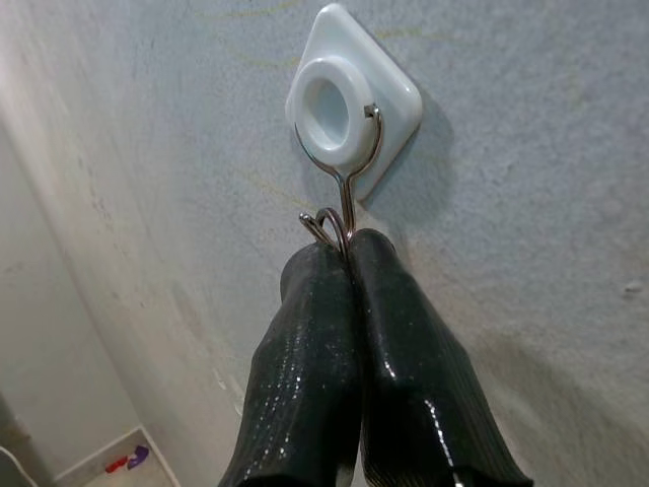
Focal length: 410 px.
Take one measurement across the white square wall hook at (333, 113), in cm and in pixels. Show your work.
Real size ≈ 3.7 cm
Opposite edges: (302, 145), (390, 57)
Size in pixels = √((390 − 302)² + (145 − 57)²) = 124 px
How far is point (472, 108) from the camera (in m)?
0.092
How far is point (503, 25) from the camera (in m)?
0.081
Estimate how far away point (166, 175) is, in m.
0.269
